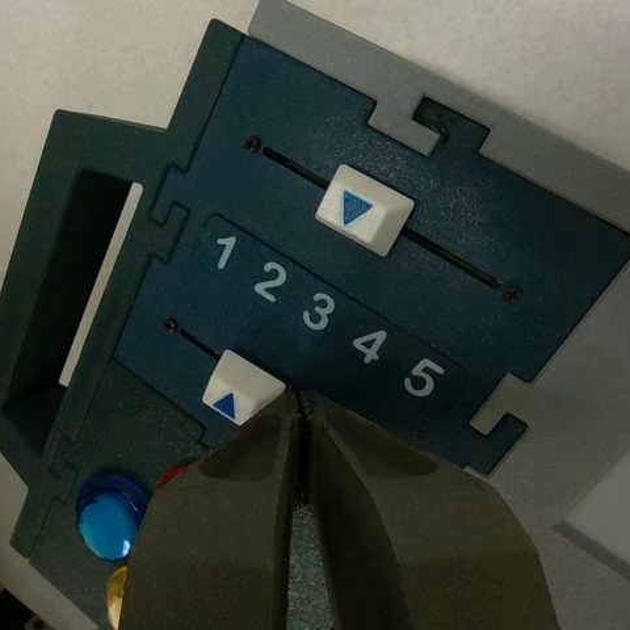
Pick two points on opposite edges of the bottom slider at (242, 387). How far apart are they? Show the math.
Physical span ≈ 1.6 cm
Opposite edges: (224, 418), (256, 367)
Span in pixels = √((256 − 224)² + (418 − 367)²) = 60 px
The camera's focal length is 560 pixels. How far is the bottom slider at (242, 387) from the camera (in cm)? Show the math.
Distance from the camera = focal length × physical span ÷ span in pixels = 560 × 1.6 ÷ 60 = 14.9 cm
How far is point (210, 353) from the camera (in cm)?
15.8
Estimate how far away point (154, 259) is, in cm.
15.9
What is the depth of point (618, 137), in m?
0.18
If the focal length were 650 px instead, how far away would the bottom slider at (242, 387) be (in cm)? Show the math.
Distance from the camera = focal length × physical span ÷ span in pixels = 650 × 1.6 ÷ 60 = 17.3 cm
